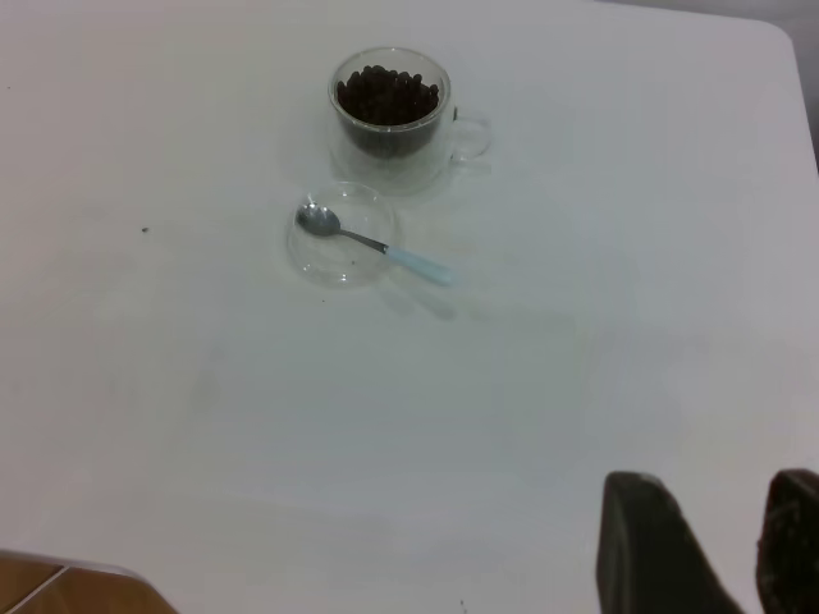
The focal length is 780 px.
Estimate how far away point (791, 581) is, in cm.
11.9
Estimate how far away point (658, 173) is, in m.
0.61
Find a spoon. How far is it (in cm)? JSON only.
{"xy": [314, 218], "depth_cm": 57.9}
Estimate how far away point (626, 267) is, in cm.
56.7
